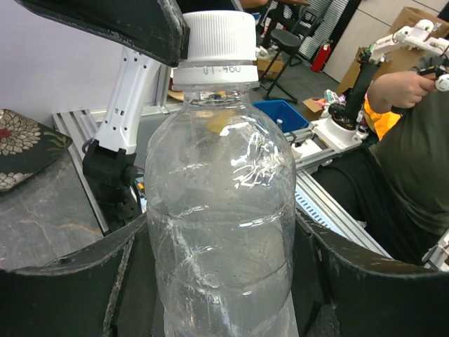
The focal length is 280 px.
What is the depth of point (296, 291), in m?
0.104
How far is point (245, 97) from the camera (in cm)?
9.8
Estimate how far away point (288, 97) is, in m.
3.016
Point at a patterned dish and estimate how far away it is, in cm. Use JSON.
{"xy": [30, 145], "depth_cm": 60.5}
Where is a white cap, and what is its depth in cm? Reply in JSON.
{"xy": [222, 34], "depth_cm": 8.4}
